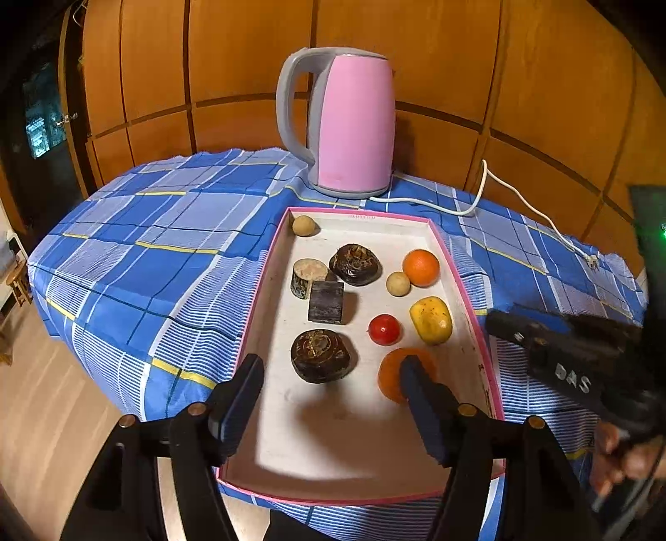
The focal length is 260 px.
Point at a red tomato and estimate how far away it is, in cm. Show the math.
Position in the image: (385, 327)
Endpoints: (384, 313), (384, 345)
Apparent size = 345 - 313 = 32 px
Actual size: about 2.6 cm
Distance = focal length * actual size / apparent size = 260 * 2.6 / 32 = 21.1 cm
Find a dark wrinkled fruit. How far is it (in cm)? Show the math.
Position in the image: (354, 264)
Endpoints: (337, 250), (374, 279)
Apparent size = sqrt((374 - 337)^2 + (279 - 250)^2) = 47 px
Actual size: about 4.8 cm
Distance = focal length * actual size / apparent size = 260 * 4.8 / 47 = 26.6 cm
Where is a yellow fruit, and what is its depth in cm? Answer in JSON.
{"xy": [431, 318], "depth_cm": 21.0}
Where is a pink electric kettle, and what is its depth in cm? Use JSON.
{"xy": [348, 155], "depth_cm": 34.4}
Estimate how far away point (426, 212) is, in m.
0.379
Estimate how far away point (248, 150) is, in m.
0.595
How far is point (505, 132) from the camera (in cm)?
37.4
